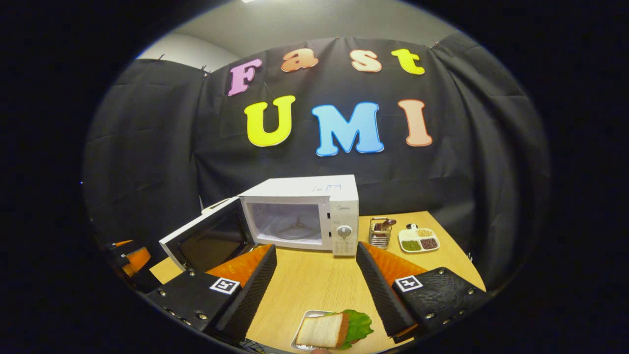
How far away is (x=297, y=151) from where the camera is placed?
0.818 metres

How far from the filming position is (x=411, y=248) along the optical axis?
17.27 inches

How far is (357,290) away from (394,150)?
713 millimetres

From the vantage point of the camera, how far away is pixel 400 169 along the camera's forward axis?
73.3 centimetres

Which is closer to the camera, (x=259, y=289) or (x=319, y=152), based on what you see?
(x=259, y=289)

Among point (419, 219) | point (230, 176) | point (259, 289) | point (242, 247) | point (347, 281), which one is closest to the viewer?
point (259, 289)

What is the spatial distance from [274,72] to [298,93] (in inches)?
10.49

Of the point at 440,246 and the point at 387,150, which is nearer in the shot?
the point at 440,246

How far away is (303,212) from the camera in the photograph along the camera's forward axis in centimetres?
54.5

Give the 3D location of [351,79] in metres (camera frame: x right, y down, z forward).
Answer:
(0.197, -0.630, 0.693)

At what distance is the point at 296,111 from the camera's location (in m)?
0.776

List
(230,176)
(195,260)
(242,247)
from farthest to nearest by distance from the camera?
(230,176) → (242,247) → (195,260)

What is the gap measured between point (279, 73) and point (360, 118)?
59.6 cm

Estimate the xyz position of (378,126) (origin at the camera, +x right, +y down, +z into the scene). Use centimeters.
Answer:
(31.8, -31.4, 72.0)

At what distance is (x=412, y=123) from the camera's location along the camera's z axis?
678mm

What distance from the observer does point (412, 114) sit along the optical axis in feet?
2.190

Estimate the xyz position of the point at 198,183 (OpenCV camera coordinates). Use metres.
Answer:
(-0.884, 0.030, 0.948)

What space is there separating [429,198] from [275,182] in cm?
82.8

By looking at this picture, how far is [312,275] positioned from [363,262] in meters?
0.377

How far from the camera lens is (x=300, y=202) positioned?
0.484 metres

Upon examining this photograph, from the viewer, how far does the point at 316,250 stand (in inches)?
20.85

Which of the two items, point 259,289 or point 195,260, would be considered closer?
point 259,289

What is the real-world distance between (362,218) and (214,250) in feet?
2.197
